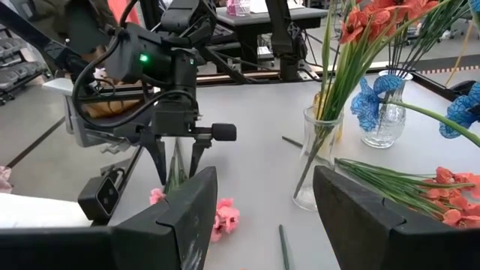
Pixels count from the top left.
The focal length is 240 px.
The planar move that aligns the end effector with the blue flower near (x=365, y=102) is 6.3 centimeters right and 2.4 centimeters up.
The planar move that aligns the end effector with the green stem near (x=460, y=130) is 10.9 centimeters right and 1.3 centimeters up.
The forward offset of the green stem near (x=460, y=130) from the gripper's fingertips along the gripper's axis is 2.9 centimeters.
